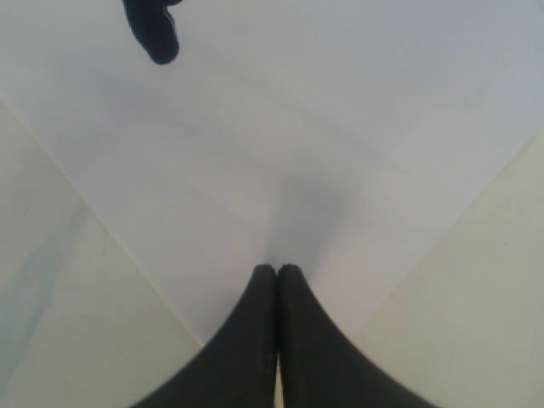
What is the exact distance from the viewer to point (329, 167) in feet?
0.48

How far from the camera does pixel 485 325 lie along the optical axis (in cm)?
15.9

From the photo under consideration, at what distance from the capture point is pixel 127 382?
114mm

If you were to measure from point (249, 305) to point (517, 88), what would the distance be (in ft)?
0.53

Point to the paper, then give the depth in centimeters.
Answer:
[297,127], 14.5 centimeters

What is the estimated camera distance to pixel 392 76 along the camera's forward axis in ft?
0.53

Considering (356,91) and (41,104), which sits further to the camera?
(356,91)

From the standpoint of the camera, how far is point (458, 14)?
18.0 cm

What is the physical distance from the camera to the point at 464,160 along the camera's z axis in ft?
0.55

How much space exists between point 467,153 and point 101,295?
0.14 metres

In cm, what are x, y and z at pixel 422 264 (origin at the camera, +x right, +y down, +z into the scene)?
(5.5, 2.9, 15.4)

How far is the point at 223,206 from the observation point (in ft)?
0.43

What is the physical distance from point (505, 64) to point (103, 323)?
187 mm

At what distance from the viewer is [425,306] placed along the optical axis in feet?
0.50

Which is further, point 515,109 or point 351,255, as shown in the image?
point 515,109

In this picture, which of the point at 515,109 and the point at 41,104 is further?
the point at 515,109

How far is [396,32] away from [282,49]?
51mm

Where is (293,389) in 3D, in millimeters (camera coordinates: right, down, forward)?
(3, 31, 64)
